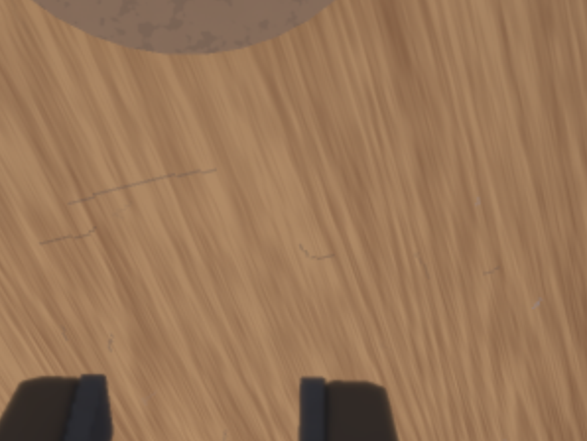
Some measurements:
Tell me how much more distant the spot at pixel (113,355) is than the spot at pixel (117,56). In meters, please. Return JSON. -> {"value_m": 0.050}
Tell me how much more distant the spot at pixel (586,414) is than the spot at pixel (357,156). In meters, please. Return JSON. -> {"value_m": 0.045}
Taking depth into account, what's the distance between the spot at pixel (221,174) and the spot at pixel (117,56), in meters? Return JSON. -> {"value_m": 0.037}
Using depth, how far is the spot at pixel (530,186) from the spot at pixel (586,414), in meters? Return JSON. -> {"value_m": 0.078}
Please tell me the depth of the spot at pixel (221,174) as seen from the camera. In meters, please. Return JSON. -> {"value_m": 0.259}
Could you estimate how far the spot at pixel (530,186) is from the camera, in meters? Return JSON. -> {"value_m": 0.258}
The spot at pixel (357,156) to the spot at pixel (266,40), how far, in meters? Return JSON. -> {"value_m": 0.037}
Camera distance of the spot at pixel (266,40), in meters? Return JSON. -> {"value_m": 0.234}
